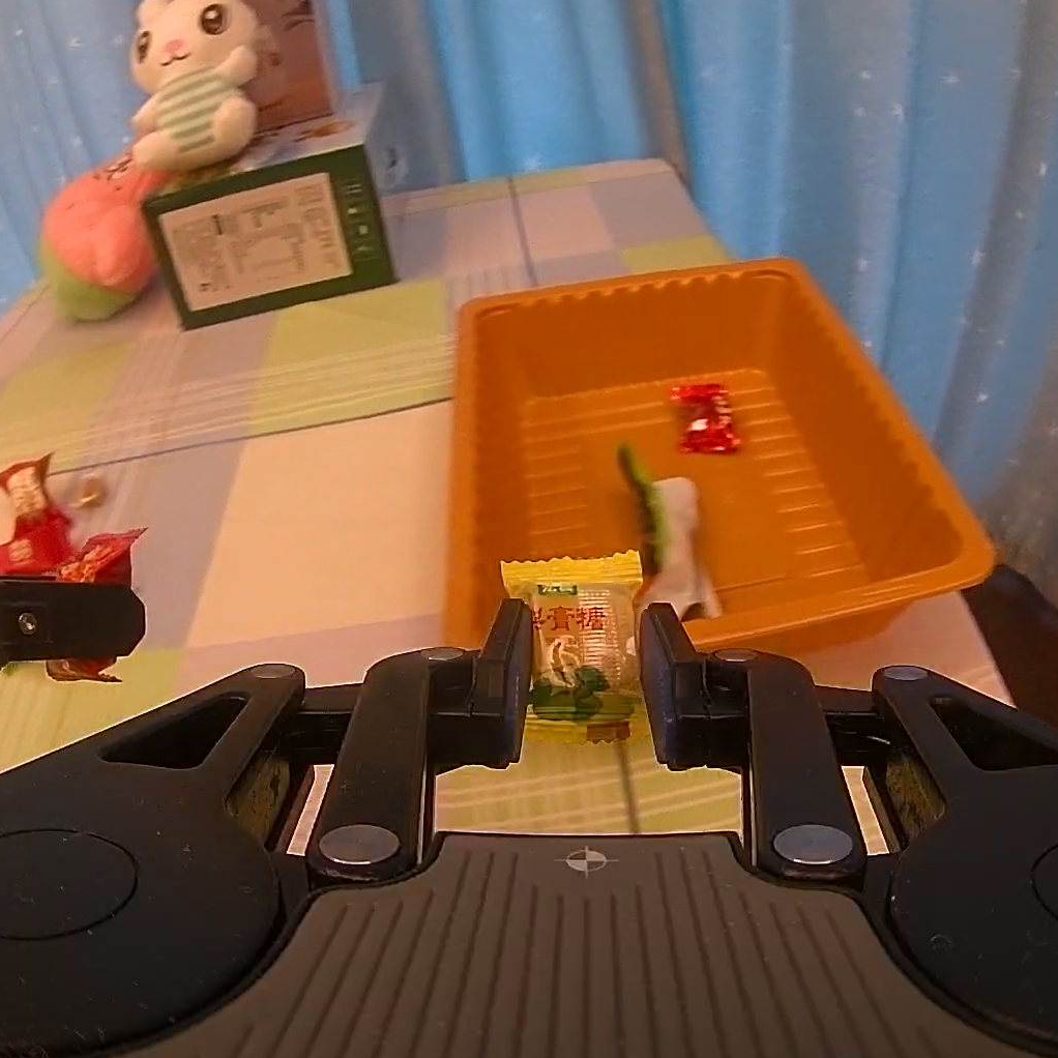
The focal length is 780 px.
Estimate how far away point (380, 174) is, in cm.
61.6
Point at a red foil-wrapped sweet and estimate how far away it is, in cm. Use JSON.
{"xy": [704, 404], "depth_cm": 45.0}
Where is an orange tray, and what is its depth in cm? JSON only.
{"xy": [831, 516], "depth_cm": 38.9}
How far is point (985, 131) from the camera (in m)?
0.790
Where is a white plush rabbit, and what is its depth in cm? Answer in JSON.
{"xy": [193, 49], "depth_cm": 52.3}
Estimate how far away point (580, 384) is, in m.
0.489
